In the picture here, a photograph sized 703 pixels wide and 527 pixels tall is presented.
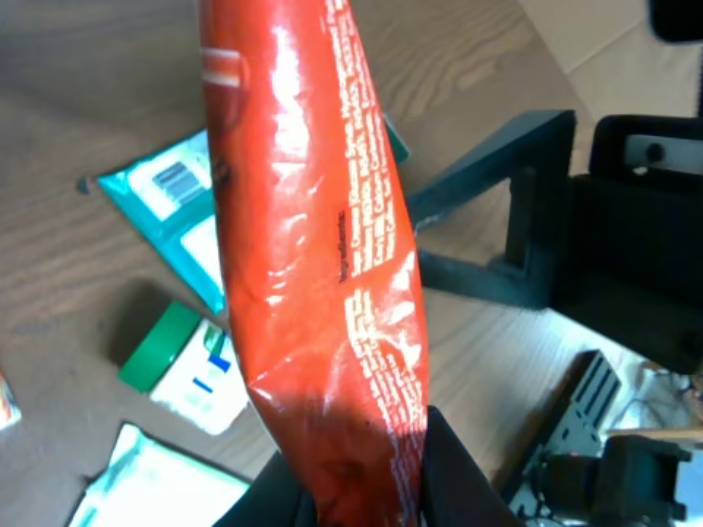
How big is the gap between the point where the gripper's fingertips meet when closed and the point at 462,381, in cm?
44.8

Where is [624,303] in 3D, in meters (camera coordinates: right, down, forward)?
(0.085, 0.013, 0.145)

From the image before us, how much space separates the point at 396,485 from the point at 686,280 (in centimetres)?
11.2

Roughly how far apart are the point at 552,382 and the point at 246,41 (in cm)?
62.3

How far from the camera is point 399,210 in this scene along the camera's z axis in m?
0.064

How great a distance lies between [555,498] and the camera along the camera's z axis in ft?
1.562

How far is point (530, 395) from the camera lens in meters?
0.563

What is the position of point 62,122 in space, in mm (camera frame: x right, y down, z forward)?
(-233, -114, 387)

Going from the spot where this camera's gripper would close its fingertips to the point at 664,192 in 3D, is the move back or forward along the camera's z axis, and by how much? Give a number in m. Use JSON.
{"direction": "forward", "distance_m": 0.041}

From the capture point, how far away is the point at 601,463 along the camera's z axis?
0.431m

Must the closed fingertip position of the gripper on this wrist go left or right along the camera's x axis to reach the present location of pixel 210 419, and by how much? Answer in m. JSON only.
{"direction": "left", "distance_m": 0.099}

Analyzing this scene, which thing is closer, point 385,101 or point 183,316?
point 183,316

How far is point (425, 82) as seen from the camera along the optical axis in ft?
2.040

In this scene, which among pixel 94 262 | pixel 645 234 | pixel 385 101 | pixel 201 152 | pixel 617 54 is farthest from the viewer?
pixel 617 54

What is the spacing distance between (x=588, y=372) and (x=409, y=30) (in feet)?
1.660

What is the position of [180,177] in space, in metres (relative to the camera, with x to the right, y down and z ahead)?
(-0.145, -0.073, 0.408)

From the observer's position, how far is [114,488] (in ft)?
1.063

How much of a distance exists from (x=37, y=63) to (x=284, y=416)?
45.0 cm

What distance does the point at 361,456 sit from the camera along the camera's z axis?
6.6cm

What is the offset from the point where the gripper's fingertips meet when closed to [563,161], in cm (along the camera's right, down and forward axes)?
(6.5, -6.6, 5.2)

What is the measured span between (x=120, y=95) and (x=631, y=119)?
0.408 metres

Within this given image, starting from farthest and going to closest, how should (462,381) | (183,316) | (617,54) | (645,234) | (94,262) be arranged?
(617,54)
(462,381)
(94,262)
(183,316)
(645,234)

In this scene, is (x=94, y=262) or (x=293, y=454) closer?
(x=293, y=454)

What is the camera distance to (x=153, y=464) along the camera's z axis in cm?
33.8

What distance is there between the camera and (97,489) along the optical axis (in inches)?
12.78

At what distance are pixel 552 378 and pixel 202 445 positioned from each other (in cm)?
42.8

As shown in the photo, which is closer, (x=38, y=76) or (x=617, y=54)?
(x=38, y=76)
